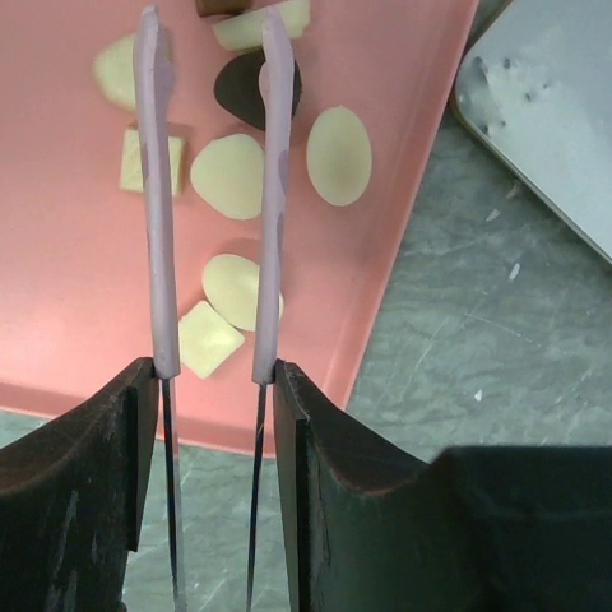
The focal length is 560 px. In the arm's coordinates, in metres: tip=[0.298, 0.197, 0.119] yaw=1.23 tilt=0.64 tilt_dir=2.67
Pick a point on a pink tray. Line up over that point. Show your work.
Pink tray: pixel (0, 290)
Going straight down, the gripper lands at: (206, 296)
Error right in the image ≈ -0.090 m
Error up in the image ≈ 0.003 m
Image right, in the arm's axes = (cos(yaw), sin(yaw)) = (cos(1.23), sin(1.23)) = (0.334, 0.942)
Image up, in the arm's axes = (-sin(yaw), cos(yaw)) = (-0.942, 0.334)
Move = error right · image right + error up · image up = -0.090 · (0.334, 0.942) + 0.003 · (-0.942, 0.334) = (-0.033, -0.084) m
New position = tip + move = (0.298, 0.197) + (-0.033, -0.084) = (0.265, 0.113) m
Distance to move = √((-0.033)² + (-0.084)²) = 0.090 m
Already lined up (within 0.02 m)? 0.090 ≥ 0.02, so no
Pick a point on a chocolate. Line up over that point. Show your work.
Chocolate: pixel (237, 94)
Going straight down, the gripper lands at: (206, 296)
Error right in the image ≈ 0.014 m
Error up in the image ≈ 0.083 m
Image right, in the arm's axes = (cos(yaw), sin(yaw)) = (cos(1.23), sin(1.23)) = (0.334, 0.942)
Image up, in the arm's axes = (-sin(yaw), cos(yaw)) = (-0.942, 0.334)
Move = error right · image right + error up · image up = 0.014 · (0.334, 0.942) + 0.083 · (-0.942, 0.334) = (-0.074, 0.041) m
New position = tip + move = (0.298, 0.197) + (-0.074, 0.041) = (0.224, 0.238) m
Distance to move = √((-0.074)² + 0.041²) = 0.085 m
Already lined up (within 0.02 m)? 0.085 ≥ 0.02, so no
